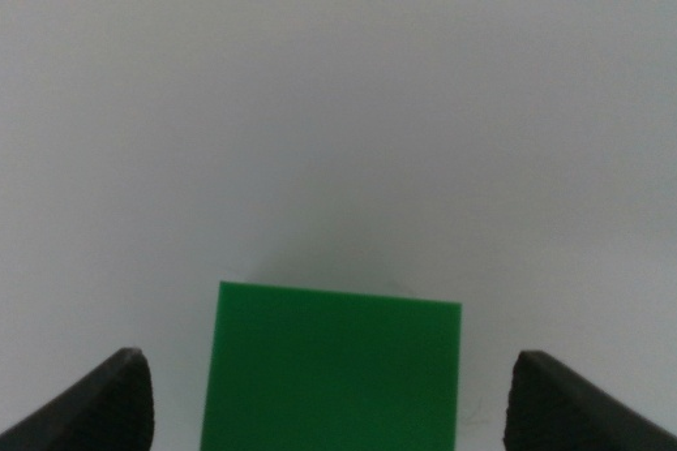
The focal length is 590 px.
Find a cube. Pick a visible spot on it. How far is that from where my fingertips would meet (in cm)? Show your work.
Where the fingertips would meet: pixel (333, 390), depth ≈ 11.9 cm
Cube: pixel (333, 378), depth ≈ 12.2 cm
Ahead = object depth - fingertip depth = 12.2 - 11.9 = 0.3 cm
Right of the fingertips ≈ 0.0 cm
Down from the fingertips ≈ -0.2 cm
Total distance = √(ahead² + right² + down²) = √(0.3² + 0.0² + (-0.2)²) = 0.4 cm
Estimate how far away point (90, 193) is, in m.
0.163
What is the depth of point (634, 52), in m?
0.175
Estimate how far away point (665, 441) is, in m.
0.083
